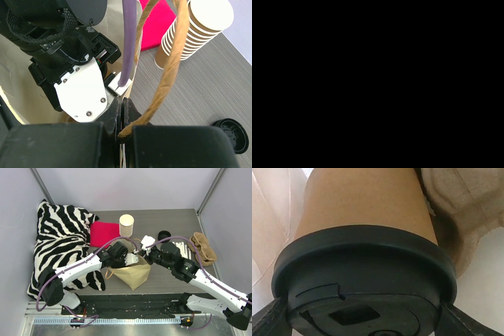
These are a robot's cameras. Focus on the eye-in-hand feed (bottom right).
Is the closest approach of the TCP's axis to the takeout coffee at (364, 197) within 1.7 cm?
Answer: No
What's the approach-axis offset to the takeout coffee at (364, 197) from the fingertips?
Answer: Around 1.6 in
